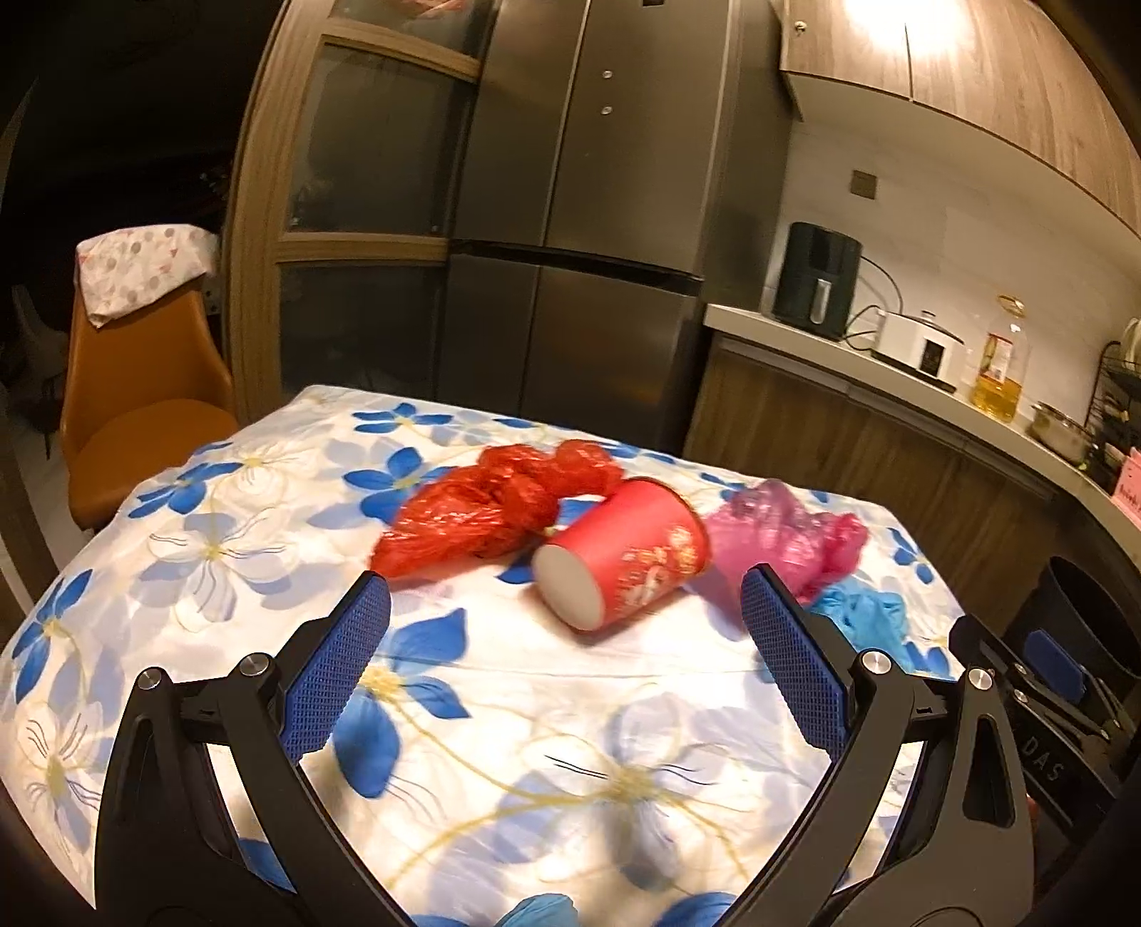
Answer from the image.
The red paper cup @ (x=643, y=542) appears at a camera distance of 21.9 cm.
The width across the red paper cup @ (x=643, y=542) works out to 5.9 cm.
